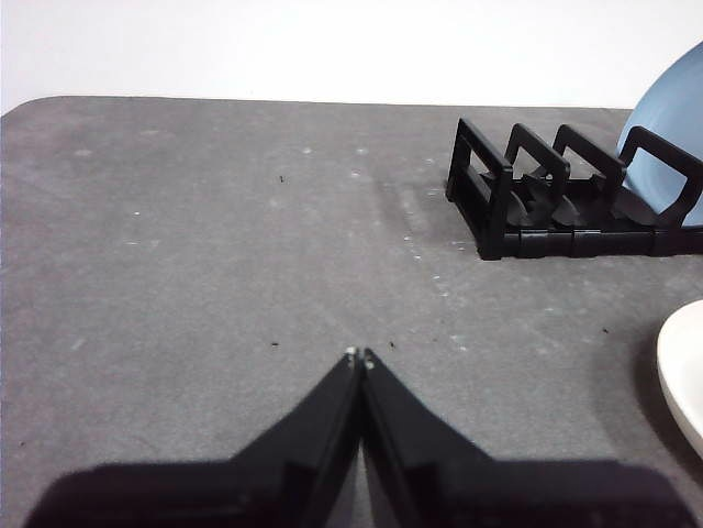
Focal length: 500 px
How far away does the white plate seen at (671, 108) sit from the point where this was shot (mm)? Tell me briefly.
Looks like 487 millimetres.
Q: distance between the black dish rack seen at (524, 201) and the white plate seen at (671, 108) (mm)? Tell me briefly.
About 189 millimetres apart.
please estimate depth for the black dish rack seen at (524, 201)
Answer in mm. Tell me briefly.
Depth: 443 millimetres.
